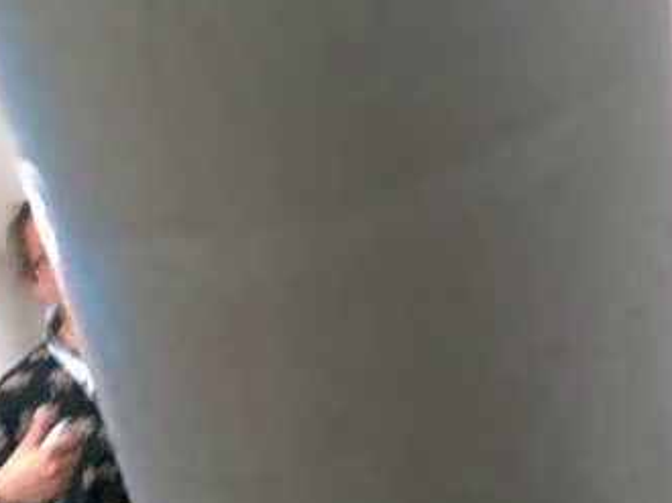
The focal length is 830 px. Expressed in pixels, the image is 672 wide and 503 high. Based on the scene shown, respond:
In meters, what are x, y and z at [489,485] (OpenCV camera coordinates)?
(0.011, 0.017, 0.060)

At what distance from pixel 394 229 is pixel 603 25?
0.065 ft

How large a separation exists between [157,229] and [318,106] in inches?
0.59

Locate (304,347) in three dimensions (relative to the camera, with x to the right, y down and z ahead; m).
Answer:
(-0.002, 0.007, 0.058)

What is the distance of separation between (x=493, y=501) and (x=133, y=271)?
0.032 m

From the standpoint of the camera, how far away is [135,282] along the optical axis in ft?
0.205

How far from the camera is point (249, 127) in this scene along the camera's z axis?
56 millimetres

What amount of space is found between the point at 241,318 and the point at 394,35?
2.2 centimetres

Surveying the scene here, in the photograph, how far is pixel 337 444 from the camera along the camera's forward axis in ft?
0.196

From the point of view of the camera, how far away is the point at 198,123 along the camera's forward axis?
0.056 metres

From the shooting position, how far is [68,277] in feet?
0.224

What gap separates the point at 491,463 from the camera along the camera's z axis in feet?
0.196

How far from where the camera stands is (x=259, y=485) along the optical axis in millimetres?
63

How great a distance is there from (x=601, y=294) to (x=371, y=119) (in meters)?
0.021

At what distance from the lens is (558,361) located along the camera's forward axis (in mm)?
59

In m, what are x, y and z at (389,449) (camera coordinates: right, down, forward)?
(0.004, 0.014, 0.059)

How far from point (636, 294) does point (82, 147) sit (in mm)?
42

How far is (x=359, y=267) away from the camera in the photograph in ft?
0.186
